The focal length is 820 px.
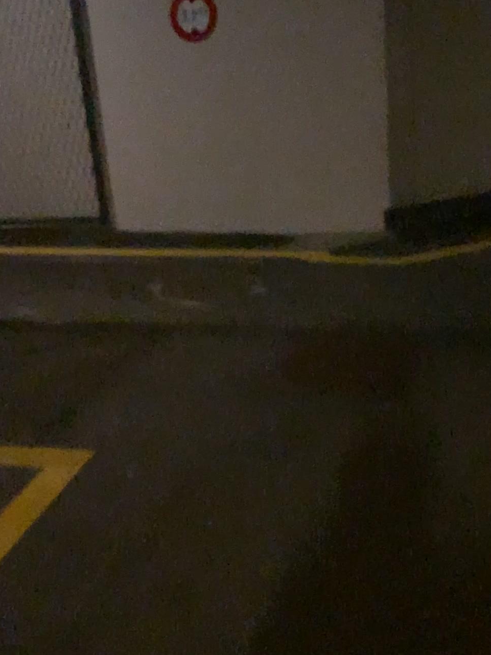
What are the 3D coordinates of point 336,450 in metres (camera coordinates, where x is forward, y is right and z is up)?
(3.21, 0.35, -0.48)

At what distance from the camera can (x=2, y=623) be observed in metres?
2.37

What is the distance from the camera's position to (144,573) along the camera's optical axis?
8.34ft

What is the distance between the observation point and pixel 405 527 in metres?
2.67

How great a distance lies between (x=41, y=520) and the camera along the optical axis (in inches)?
113

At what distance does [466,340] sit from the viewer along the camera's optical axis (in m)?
4.29

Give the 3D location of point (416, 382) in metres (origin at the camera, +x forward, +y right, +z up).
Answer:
(3.81, 0.79, -0.25)

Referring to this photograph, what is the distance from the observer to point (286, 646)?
218 centimetres

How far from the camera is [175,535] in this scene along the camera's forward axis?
273 cm

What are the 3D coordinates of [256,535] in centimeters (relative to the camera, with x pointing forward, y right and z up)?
(269, 3, -67)

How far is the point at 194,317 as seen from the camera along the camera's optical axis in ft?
16.3

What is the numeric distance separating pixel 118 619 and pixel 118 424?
4.30ft

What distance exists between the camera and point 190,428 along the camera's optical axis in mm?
3491
